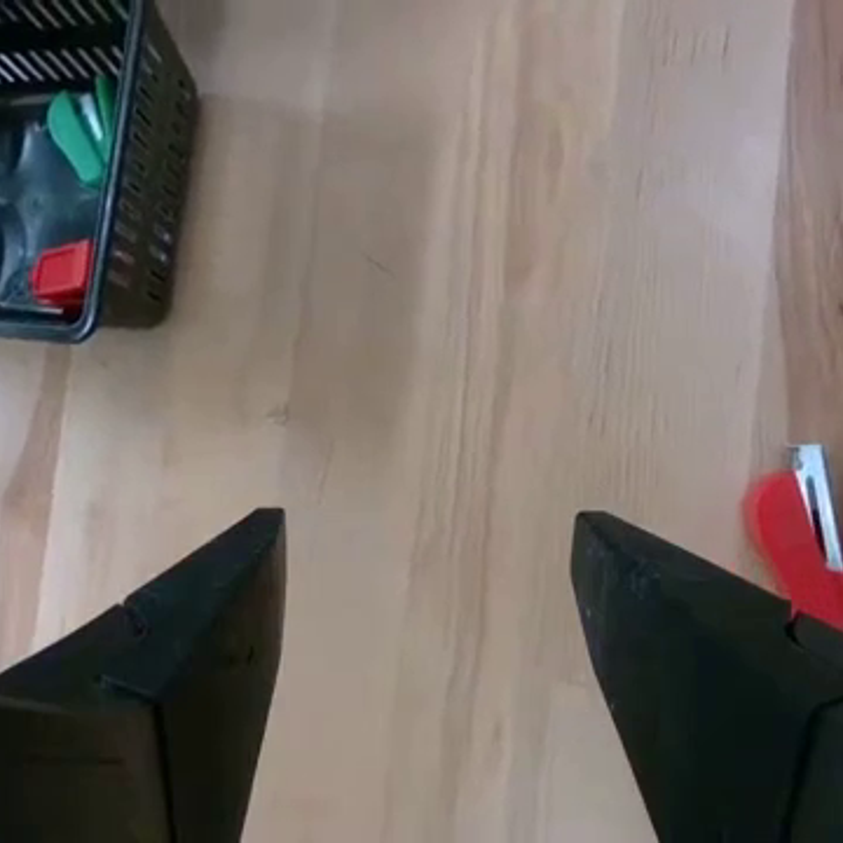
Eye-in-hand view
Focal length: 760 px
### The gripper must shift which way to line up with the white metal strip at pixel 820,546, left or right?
The white metal strip at pixel 820,546? right.

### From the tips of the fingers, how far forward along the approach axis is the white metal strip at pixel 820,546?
61 mm or so.

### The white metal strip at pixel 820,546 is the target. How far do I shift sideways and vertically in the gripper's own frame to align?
Shift 97 mm to the right and 31 mm down.

